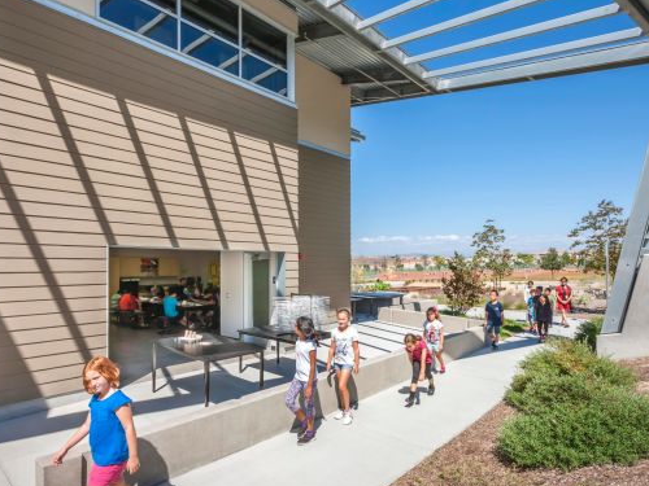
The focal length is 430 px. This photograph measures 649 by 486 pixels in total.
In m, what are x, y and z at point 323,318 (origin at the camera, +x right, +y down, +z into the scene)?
(0.00, 1.59, 9.11)

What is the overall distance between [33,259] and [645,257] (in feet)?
37.6

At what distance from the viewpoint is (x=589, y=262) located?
22545 mm

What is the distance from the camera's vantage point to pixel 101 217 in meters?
7.19

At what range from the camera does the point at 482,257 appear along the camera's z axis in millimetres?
17024

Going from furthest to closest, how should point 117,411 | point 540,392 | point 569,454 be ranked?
1. point 540,392
2. point 569,454
3. point 117,411

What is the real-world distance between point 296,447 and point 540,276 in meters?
61.6

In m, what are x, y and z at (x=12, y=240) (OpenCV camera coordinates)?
(-4.43, -0.04, 6.27)

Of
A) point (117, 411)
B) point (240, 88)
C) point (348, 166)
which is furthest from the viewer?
point (348, 166)

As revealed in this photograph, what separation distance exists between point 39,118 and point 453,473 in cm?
728

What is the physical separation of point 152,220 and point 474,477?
6.44 meters

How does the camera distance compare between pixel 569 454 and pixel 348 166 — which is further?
pixel 348 166

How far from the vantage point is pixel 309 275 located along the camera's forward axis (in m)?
12.9

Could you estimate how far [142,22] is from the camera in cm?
791

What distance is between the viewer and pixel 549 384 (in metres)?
5.74

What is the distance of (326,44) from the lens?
11.7m

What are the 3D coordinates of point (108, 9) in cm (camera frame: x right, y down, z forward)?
(-367, -398, 746)

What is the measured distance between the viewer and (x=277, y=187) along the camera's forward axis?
1019cm

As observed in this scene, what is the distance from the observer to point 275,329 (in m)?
8.35

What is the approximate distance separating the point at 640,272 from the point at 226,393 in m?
8.76

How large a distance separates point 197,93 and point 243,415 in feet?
20.6

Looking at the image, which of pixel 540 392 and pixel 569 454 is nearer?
pixel 569 454
